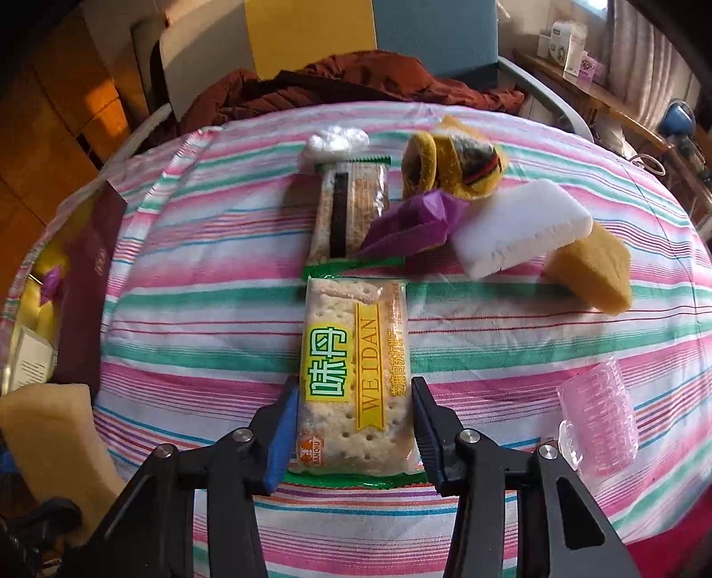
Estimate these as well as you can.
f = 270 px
**If I put my fingers on the right side of the white foam block at (515, 225), from the camera's view, are they between the white foam block at (515, 225) and the packet at (354, 428)?**
No.

**Between saying the white foam block at (515, 225) is on the photo's right and saying it is on the photo's left, which is accurate, the second or the first?**
The first.

